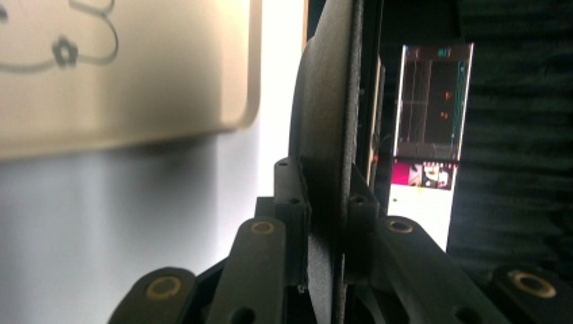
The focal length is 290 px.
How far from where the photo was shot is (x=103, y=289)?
0.530ft

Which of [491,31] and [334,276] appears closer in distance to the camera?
[334,276]

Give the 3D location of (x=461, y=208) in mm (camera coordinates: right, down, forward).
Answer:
(1177, 314, 1959)

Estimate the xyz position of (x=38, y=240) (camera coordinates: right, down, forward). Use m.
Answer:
(-0.109, 0.035, 0.129)

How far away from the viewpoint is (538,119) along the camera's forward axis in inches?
69.98

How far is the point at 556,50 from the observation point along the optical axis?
1.699 meters

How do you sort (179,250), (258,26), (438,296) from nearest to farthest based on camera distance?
(438,296), (179,250), (258,26)

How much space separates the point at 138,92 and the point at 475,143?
85.12 inches

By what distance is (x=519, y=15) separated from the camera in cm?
171.3

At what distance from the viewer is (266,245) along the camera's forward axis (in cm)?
6.5

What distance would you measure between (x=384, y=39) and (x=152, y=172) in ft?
5.459

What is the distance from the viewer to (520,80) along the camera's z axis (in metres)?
1.766

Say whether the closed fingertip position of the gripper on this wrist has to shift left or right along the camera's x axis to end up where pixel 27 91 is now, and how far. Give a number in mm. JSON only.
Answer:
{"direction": "left", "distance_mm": 111}

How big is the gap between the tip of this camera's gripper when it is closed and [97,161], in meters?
0.112

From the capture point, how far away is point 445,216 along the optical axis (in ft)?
5.392

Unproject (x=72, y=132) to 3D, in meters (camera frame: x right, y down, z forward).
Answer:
(-0.097, -0.013, 0.133)

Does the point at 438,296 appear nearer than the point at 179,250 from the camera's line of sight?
Yes

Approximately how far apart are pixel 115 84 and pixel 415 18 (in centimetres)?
183.9

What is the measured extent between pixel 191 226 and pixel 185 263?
0.097ft

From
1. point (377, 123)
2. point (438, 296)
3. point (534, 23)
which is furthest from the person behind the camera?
point (534, 23)

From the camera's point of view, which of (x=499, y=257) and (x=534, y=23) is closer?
(x=534, y=23)

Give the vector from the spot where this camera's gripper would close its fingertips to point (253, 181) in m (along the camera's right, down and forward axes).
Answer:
(-0.046, 0.016, 0.226)

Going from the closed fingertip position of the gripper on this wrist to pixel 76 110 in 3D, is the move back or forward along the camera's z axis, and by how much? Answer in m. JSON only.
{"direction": "forward", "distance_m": 0.021}

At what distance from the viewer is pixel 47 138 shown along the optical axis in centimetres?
12.4

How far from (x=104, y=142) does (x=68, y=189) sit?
0.028 meters

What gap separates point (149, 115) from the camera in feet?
0.575

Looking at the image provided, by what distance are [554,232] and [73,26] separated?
2525 mm
